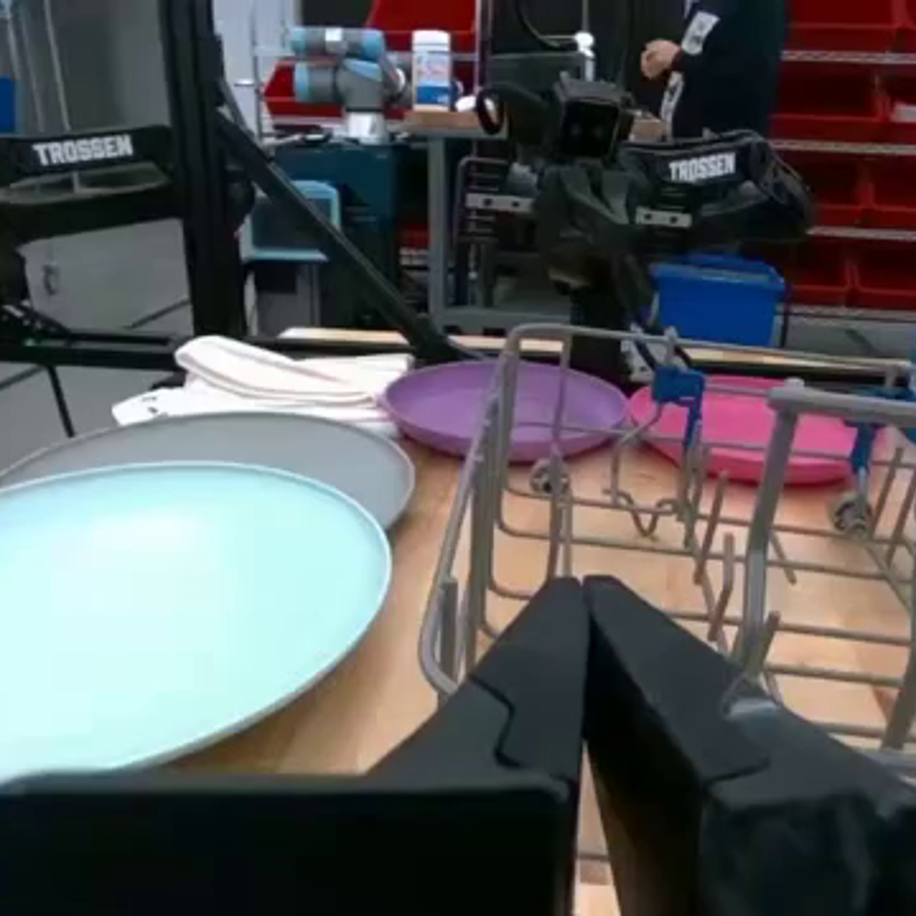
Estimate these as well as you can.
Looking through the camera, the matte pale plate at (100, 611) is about 41.6 cm away.
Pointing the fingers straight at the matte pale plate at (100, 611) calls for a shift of 21.6 cm to the left and 16.3 cm down.
